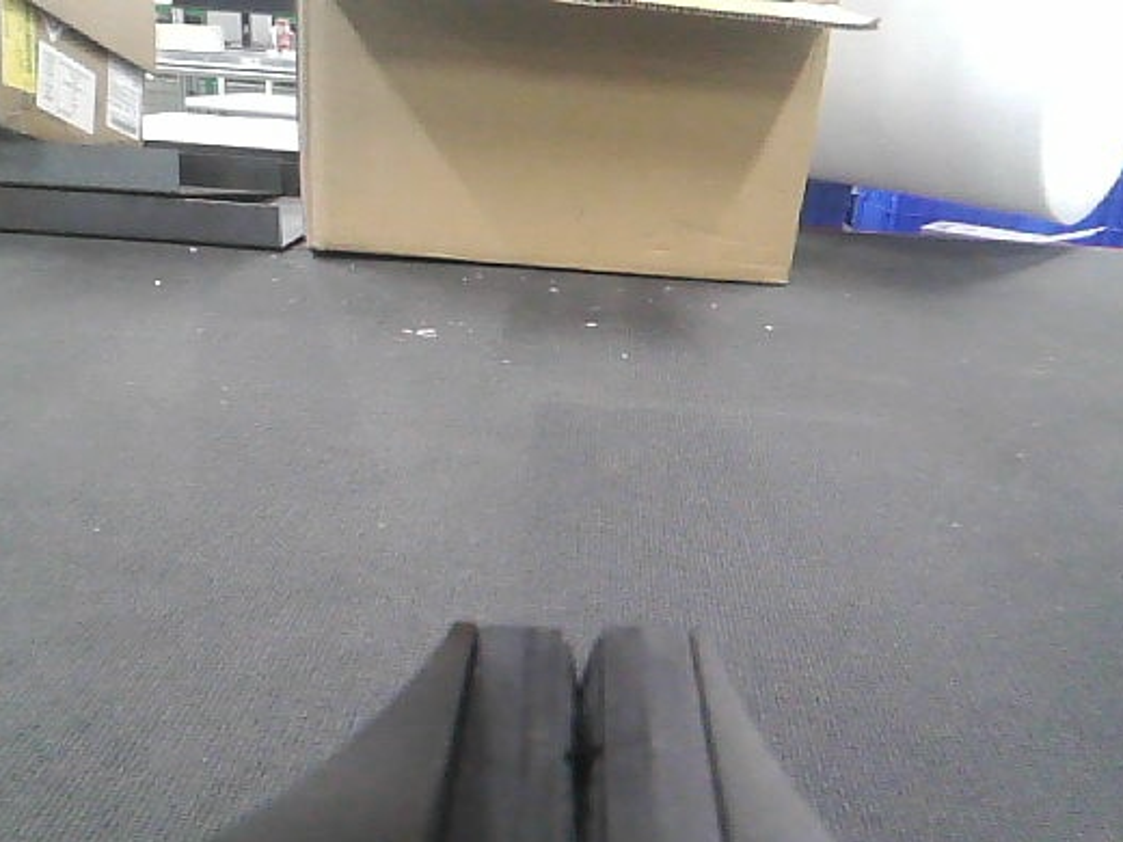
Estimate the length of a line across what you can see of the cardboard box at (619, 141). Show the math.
Real size ≈ 43.4 cm
Opposite edges: (303, 141), (813, 141)
Size in pixels = 813 - 303 = 510 px
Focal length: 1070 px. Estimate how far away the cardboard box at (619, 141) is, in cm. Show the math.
Depth = focal length · real size / size in pixels = 1070 · 43.4 / 510 = 91.1 cm
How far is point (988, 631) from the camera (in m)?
0.417
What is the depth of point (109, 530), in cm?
44.0
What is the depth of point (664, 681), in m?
0.101
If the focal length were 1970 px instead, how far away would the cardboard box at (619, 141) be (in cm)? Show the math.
Depth = focal length · real size / size in pixels = 1970 · 43.4 / 510 = 167.6 cm
